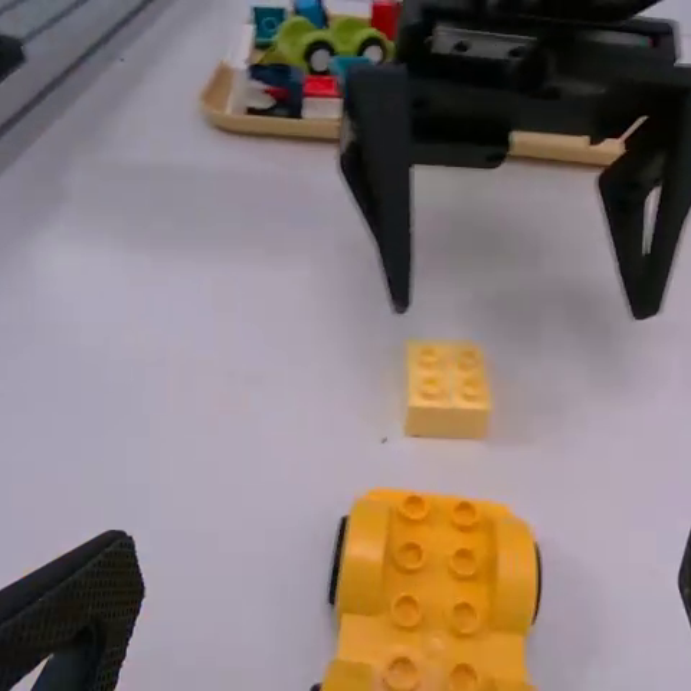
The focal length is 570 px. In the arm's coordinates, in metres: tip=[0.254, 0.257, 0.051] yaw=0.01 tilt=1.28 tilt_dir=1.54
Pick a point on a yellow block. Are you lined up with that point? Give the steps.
Yellow block: pixel (449, 403)
Spot straight below the gripper: (378, 687)
Gap right in the image ≈ 0.025 m
Gap up in the image ≈ 0.099 m
Image right, in the arm's axes = (cos(yaw), sin(yaw)) = (cos(0.01), sin(0.01)) = (1.000, 0.010)
Image up, in the arm's axes = (-sin(yaw), cos(yaw)) = (-0.010, 1.000)
Move = gap right * image right + gap up * image up = 0.025 * (1.000, 0.010) + 0.099 * (-0.010, 1.000) = (0.024, 0.099) m
New position = tip + move = (0.254, 0.257) + (0.024, 0.099) = (0.278, 0.356) m
Distance to move = sqrt(0.024^2 + 0.099^2) = 0.102 m
Lined up (within 0.02 m)? 0.102 >= 0.02, so no
